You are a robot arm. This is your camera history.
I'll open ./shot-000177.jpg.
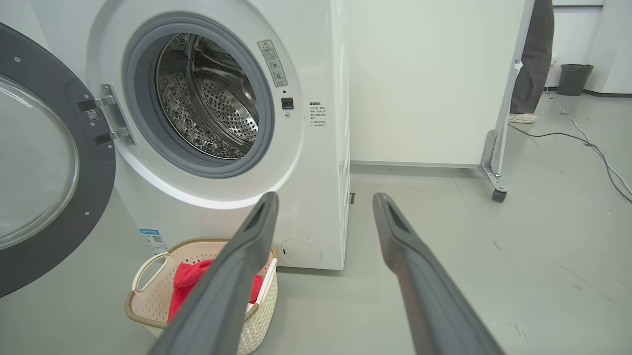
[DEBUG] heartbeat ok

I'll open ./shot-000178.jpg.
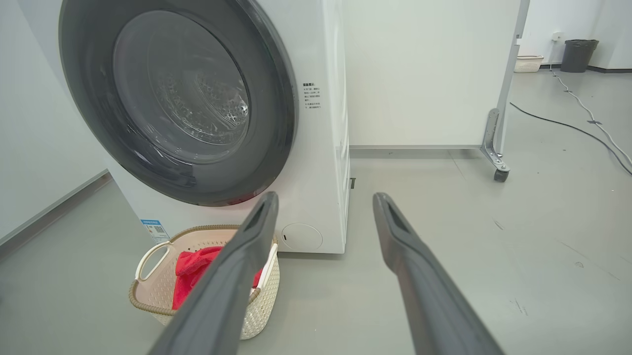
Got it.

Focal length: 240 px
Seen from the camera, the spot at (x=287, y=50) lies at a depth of thirty-seven centimetres.
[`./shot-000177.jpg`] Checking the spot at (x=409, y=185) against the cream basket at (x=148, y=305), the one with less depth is the cream basket at (x=148, y=305).
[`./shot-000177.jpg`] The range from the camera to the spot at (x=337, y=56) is thirty-nine centimetres.
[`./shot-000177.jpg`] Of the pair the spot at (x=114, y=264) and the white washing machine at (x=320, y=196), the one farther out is the spot at (x=114, y=264).
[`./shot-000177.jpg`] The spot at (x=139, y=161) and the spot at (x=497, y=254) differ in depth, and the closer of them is the spot at (x=139, y=161).
